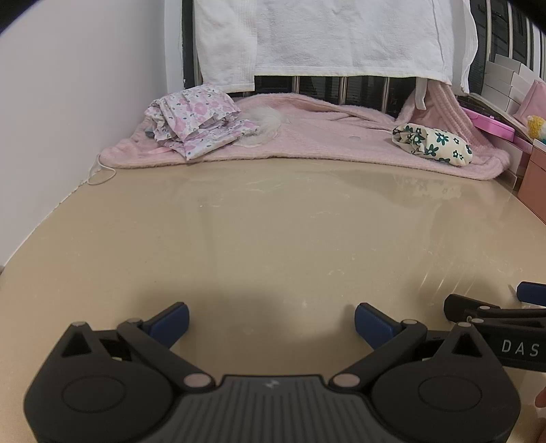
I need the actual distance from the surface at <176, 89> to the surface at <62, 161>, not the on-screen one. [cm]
I'd say 51.5 centimeters.
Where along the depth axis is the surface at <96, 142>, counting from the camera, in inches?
14.6 inches from the camera.
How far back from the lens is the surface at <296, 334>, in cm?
The surface at <296, 334> sits about 15.0 centimeters away.
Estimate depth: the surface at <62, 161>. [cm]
The camera is 29.0 centimeters from the surface at <62, 161>.
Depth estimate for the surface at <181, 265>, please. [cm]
Depth: 19.7 centimeters.
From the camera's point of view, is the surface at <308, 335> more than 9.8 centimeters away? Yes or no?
Yes.
